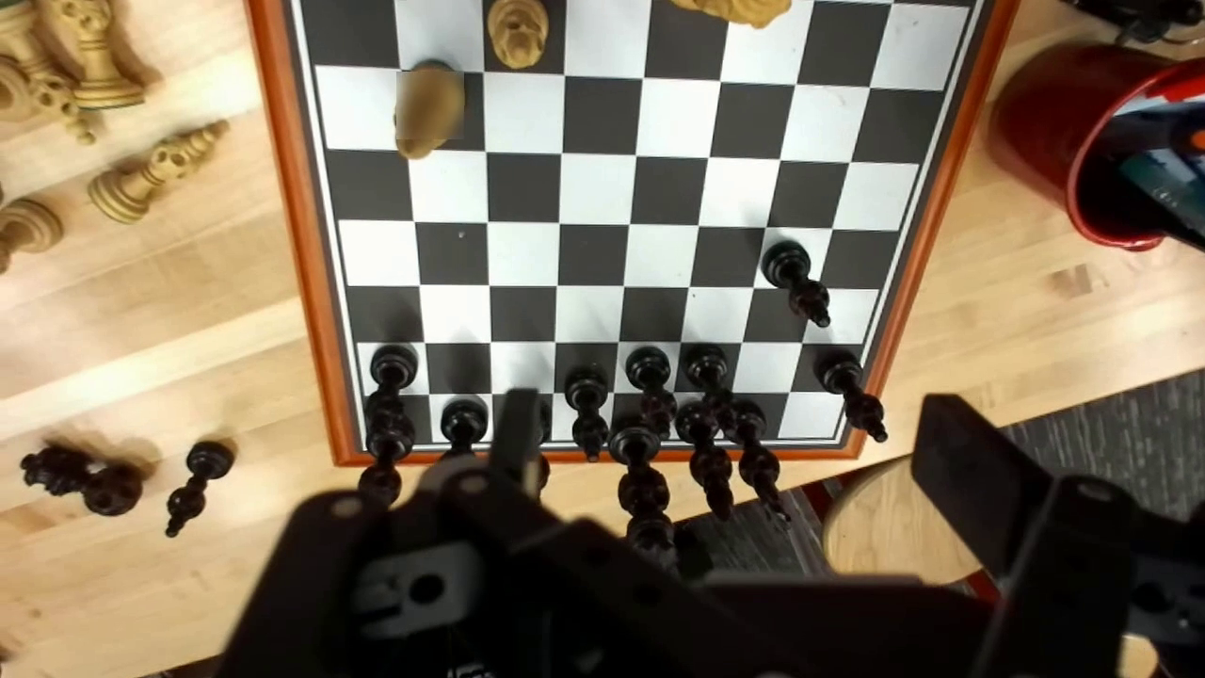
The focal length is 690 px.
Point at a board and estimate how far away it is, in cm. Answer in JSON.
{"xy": [522, 255], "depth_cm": 39.1}
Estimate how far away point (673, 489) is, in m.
0.526
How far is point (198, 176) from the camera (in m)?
0.365
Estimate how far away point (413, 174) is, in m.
0.360
